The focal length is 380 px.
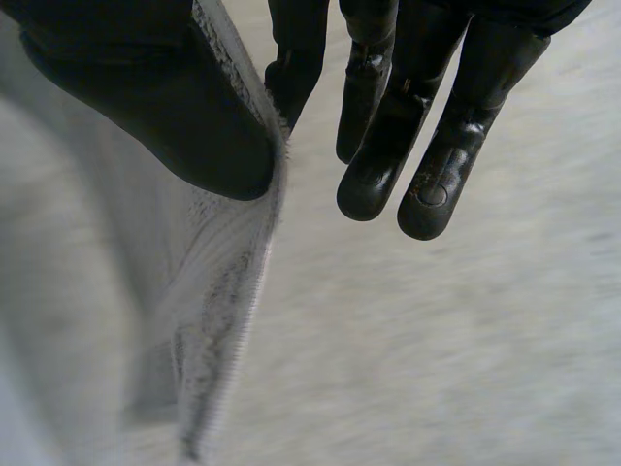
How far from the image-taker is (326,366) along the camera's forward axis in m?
0.53

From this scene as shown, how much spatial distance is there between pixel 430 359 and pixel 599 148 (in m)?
0.43

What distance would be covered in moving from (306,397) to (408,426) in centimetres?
14.9

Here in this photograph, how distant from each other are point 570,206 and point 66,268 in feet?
2.45

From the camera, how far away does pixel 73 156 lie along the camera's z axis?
549mm

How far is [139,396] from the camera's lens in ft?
1.68

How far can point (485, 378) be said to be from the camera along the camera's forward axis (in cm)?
54.2

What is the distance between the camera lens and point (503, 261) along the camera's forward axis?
1.865ft

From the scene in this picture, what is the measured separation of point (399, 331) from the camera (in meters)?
0.55

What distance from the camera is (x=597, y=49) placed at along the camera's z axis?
627 mm

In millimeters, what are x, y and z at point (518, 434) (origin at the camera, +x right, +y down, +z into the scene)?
(298, 288, 533)

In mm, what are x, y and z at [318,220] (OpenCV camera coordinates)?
(17, -13, 565)

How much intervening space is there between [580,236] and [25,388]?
2.687ft

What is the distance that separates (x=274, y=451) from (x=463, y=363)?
0.29m

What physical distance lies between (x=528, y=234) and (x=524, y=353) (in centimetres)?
17.6

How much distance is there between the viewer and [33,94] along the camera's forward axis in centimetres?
55.7

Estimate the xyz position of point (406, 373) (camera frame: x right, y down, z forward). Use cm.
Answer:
(14.0, 20.3, 53.8)

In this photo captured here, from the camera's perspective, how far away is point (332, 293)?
0.55m
